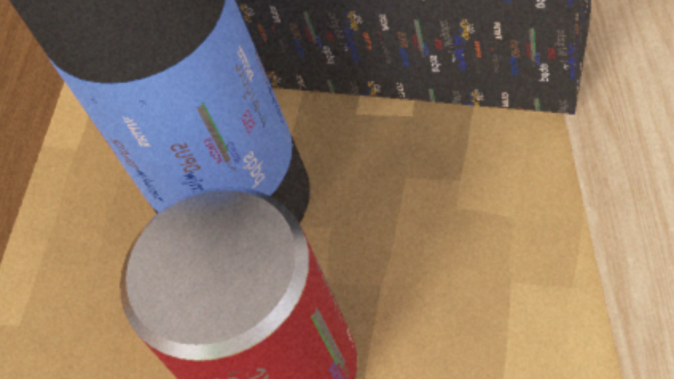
The point at <341, 45> and the can at <241, 314> sit about 18.8 centimetres from each other.
The range from the camera to the can at <241, 314> is 40.4 centimetres.
The picture puts the point at <274, 187> at a depth of 51.2 centimetres.
Between the point at <303, 370> and the point at <475, 27>, the distance is 18.1 centimetres.
In the depth comparison of the point at <300, 241> and the point at <341, 45>, the closer one is the point at <300, 241>.
Checking the point at <118, 120> against the point at <321, 250>, the farther from the camera turns out to be the point at <321, 250>.
Measured point to point, the point at <300, 241> and the point at <321, 250> are 12.2 centimetres apart.
